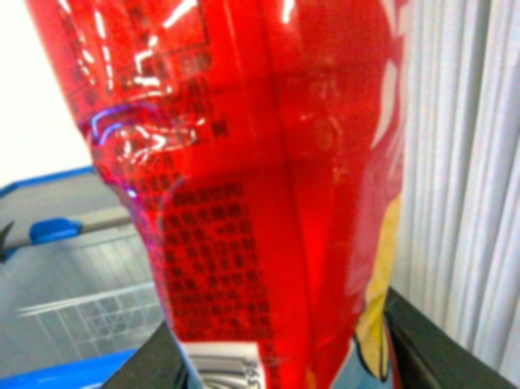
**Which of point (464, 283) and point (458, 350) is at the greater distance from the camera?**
Point (464, 283) is more distant.

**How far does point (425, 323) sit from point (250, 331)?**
Best guess: 4.1 cm.

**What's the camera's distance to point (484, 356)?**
Around 46.4 cm.

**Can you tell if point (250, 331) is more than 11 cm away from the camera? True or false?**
False.

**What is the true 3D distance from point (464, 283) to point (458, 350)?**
Around 49.6 cm.

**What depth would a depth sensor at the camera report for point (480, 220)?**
Its depth is about 41.9 cm.

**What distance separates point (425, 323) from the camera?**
It's about 7.4 cm away.

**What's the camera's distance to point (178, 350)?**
It's roughly 6.6 cm from the lens.

